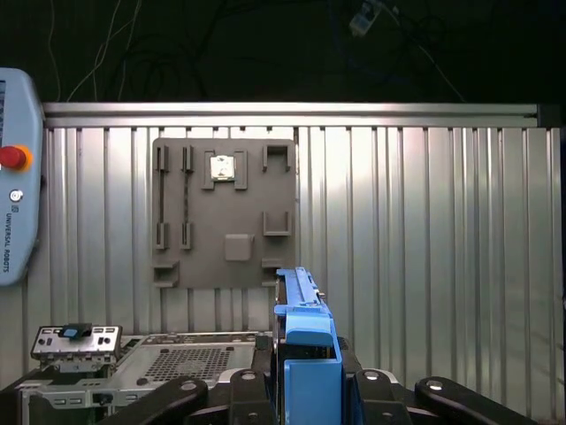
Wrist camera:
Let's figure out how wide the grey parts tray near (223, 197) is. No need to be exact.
Approximately 20 cm
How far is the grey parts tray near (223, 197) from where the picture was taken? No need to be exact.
Approximately 51 cm
